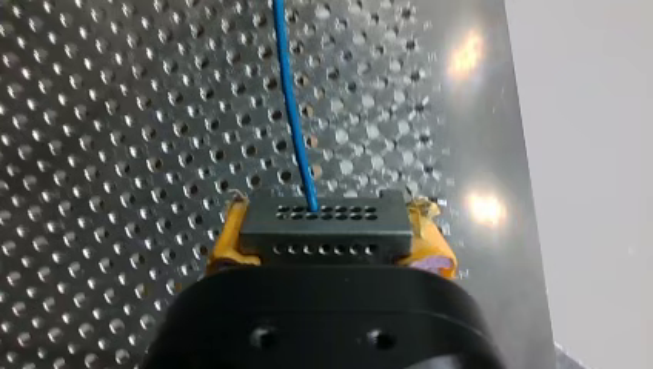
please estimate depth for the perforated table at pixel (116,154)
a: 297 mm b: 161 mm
a
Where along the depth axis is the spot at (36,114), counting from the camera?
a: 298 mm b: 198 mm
a
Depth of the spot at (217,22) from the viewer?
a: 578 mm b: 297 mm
b
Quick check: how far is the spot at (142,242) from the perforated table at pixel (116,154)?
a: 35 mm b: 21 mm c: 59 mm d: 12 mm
c
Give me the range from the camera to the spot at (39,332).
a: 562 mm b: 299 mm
b
